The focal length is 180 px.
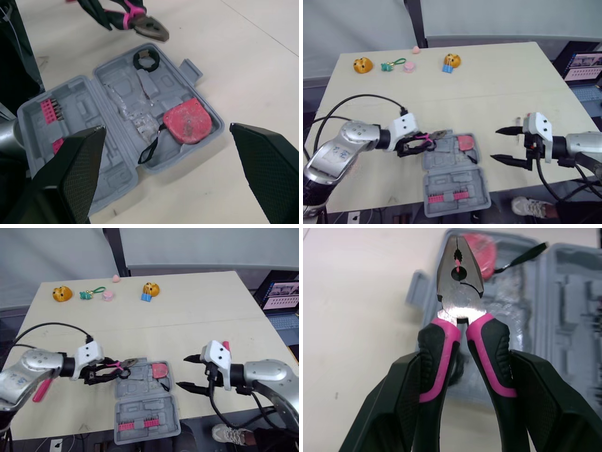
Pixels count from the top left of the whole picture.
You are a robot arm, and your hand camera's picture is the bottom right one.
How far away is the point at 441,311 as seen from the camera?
104 millimetres

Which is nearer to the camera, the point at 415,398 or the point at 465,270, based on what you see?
the point at 415,398

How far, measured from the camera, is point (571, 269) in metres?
0.223

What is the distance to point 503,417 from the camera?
0.263 feet

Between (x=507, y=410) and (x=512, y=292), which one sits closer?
(x=507, y=410)

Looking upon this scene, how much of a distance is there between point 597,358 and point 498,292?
131 millimetres

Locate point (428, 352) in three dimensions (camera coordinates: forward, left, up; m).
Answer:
(0.090, 0.011, -0.005)

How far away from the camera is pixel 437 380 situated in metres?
0.086

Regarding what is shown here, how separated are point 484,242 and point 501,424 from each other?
212 millimetres

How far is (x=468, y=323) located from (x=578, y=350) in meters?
0.166

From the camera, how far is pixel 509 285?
0.724 ft

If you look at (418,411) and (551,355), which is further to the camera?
(551,355)

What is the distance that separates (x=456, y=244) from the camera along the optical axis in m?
0.118

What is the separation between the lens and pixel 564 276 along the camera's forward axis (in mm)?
217

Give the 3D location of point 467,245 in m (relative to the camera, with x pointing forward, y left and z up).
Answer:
(0.117, -0.011, 0.061)

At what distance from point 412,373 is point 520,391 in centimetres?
4.6

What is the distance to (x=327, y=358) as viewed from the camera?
0.209m
